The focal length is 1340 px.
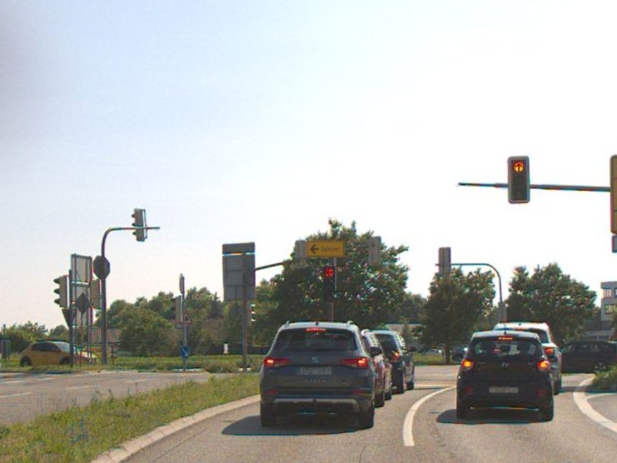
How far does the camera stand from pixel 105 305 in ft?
177

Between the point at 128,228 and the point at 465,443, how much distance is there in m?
39.7

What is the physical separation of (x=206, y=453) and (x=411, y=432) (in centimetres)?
430

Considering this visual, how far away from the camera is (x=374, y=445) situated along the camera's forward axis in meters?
17.3

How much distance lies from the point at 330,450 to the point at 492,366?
23.5 feet

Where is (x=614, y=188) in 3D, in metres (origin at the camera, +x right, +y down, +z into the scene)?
(9.10, -1.18, 41.11)

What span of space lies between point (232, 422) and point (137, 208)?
37421 mm

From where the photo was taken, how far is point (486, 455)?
636 inches

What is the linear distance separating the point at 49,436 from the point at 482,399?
966 centimetres

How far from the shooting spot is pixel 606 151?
41.1m

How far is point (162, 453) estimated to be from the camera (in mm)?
15824

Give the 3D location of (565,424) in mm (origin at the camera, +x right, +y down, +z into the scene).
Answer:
(4112, 2954, 21794)

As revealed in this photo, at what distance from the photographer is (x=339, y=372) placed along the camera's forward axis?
67.3 feet

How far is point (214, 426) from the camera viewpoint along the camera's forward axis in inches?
791

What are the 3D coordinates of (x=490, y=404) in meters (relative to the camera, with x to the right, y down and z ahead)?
(3.19, 2.90, 23.77)

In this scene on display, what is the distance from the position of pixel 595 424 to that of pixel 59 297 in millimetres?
31253

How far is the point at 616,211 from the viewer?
41075mm

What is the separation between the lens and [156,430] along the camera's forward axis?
59.9 feet
